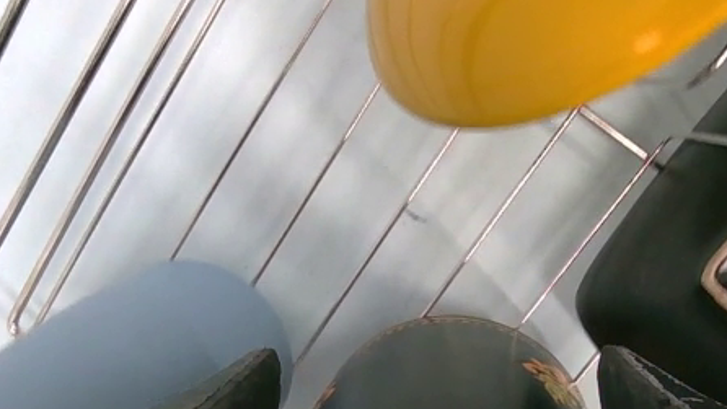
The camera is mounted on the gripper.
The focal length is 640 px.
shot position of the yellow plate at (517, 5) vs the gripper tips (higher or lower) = higher
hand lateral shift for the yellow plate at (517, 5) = 1.7 cm to the right
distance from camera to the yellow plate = 12.9 cm
